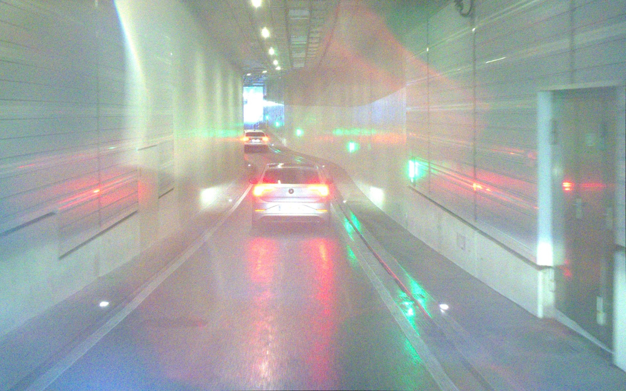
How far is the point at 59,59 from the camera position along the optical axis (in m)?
11.6

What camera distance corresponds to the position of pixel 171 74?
21.3 metres

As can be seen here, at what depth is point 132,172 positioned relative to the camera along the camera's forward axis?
53.6 feet

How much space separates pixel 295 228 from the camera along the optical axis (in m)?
23.0

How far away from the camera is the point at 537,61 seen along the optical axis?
1081cm

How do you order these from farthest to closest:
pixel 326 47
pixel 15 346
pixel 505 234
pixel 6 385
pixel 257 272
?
pixel 326 47
pixel 257 272
pixel 505 234
pixel 15 346
pixel 6 385

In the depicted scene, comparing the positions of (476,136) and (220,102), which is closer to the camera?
(476,136)

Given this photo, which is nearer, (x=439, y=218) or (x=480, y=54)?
(x=480, y=54)

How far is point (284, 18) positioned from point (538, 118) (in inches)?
617

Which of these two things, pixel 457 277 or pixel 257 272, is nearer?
pixel 457 277

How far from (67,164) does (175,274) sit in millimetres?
3741

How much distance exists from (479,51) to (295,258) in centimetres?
933

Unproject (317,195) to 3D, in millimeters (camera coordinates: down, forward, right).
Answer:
(90, 23037, 131)

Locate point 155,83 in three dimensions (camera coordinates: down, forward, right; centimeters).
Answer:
(-184, 1912, -266)

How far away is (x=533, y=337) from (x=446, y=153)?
27.2 feet

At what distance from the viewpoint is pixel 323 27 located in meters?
27.3

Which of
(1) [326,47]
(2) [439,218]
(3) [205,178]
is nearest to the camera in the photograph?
(2) [439,218]

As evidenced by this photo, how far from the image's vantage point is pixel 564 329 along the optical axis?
10424 millimetres

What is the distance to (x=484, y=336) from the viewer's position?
10.1m

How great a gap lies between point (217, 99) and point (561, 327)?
2313 centimetres

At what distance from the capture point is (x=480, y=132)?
47.9 feet

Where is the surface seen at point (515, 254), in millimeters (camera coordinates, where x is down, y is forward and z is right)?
(707, 12575, 2303)

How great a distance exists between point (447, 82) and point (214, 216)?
37.5 feet
